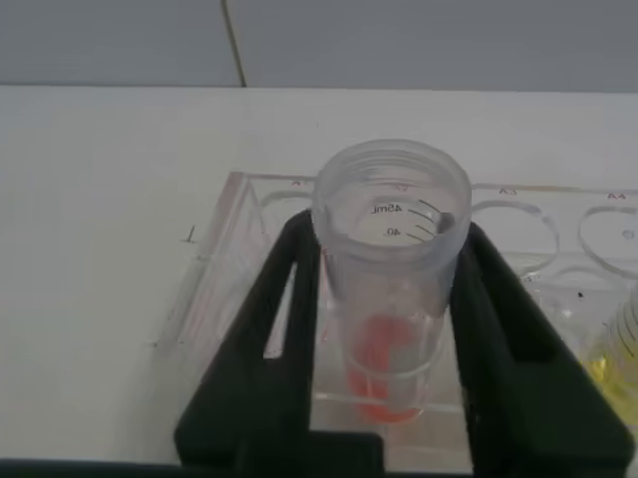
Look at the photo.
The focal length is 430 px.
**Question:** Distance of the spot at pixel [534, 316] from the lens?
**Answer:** 8.0 centimetres

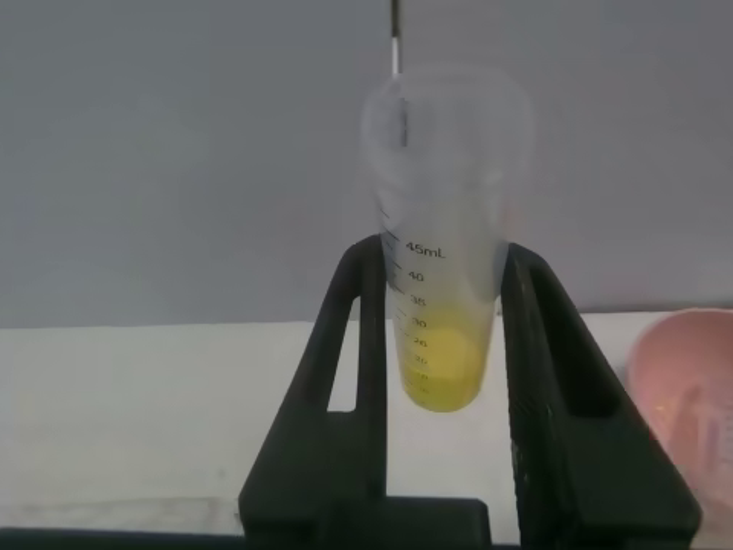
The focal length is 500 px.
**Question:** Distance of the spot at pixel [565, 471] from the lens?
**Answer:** 6.8 centimetres

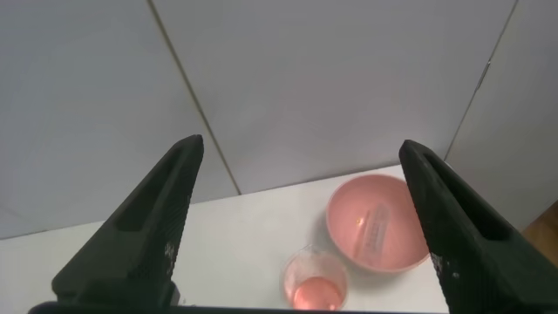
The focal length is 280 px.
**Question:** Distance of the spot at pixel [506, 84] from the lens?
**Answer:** 41.8 centimetres

